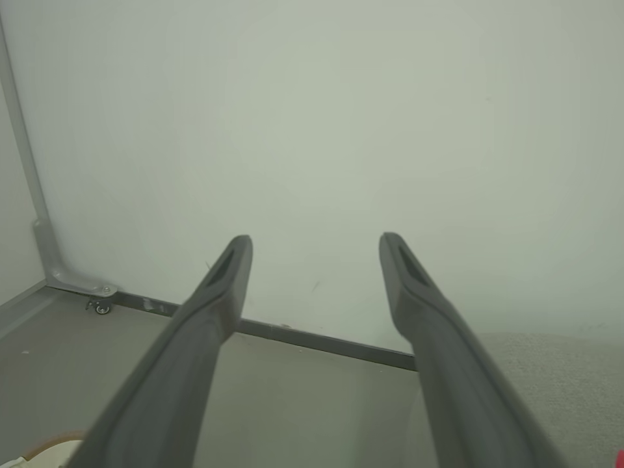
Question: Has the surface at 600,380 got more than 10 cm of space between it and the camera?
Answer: Yes.

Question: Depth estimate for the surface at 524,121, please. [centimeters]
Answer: Close to 57.4 cm.

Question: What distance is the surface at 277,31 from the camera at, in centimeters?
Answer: Its depth is about 60.5 cm.

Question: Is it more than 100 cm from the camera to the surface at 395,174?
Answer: No.

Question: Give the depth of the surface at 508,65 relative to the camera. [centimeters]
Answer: About 54.9 cm from the camera.

